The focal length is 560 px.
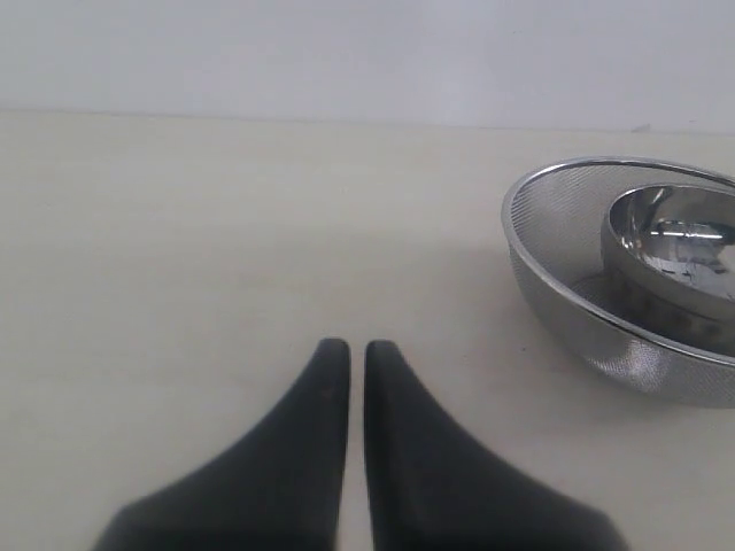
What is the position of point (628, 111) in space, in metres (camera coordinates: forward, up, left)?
(0.621, 0.150, -0.288)

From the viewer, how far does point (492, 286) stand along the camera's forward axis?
402 mm

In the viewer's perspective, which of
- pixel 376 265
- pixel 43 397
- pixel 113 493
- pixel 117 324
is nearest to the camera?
pixel 113 493

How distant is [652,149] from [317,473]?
0.63m

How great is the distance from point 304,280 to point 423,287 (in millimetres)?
84

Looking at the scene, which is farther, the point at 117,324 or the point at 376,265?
the point at 376,265

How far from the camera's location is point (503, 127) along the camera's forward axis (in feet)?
2.08

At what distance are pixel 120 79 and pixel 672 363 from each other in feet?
1.93

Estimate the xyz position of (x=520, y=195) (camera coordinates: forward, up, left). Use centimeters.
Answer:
(36.8, 3.5, -10.2)

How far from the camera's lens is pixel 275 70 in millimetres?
606

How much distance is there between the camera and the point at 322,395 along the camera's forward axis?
0.288ft

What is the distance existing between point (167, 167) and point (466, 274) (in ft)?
1.00

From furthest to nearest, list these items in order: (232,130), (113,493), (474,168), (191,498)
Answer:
(232,130) > (474,168) > (113,493) > (191,498)

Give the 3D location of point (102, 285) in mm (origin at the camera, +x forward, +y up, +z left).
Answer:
(390, -24, 179)

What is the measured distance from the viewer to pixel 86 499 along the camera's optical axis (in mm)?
264

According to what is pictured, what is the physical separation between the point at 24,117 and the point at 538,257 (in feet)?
1.83

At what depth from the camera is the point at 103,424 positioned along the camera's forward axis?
298 mm

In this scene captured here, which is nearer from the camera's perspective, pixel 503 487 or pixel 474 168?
pixel 503 487

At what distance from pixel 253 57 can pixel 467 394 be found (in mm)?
434

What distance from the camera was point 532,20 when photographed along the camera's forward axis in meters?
0.57

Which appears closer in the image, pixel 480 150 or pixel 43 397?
pixel 43 397

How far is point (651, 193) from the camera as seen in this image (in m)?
0.38

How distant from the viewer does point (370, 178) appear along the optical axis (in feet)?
1.73
